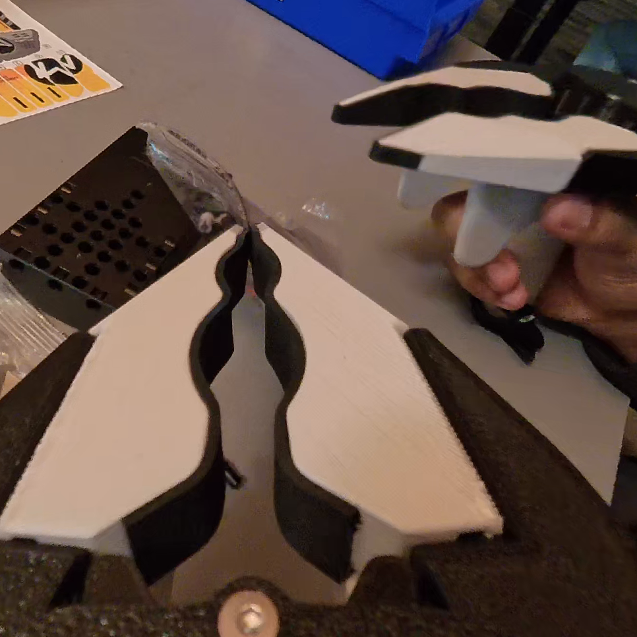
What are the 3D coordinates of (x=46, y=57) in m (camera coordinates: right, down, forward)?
(-0.168, -0.161, 0.297)

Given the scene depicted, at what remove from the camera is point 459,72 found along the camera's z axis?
215 mm

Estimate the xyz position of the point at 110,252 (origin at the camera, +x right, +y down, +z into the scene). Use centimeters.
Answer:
(-8.3, -2.7, 19.8)

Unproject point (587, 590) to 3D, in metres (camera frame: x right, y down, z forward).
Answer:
(0.029, 0.029, 0.065)

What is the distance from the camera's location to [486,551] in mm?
68

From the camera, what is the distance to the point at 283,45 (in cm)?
42.6

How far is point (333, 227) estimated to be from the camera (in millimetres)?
303

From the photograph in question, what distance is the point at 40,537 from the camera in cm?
6.2

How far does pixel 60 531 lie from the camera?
62 mm

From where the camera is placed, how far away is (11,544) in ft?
0.200

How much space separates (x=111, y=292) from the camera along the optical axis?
0.188m

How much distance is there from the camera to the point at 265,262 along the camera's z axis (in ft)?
0.395
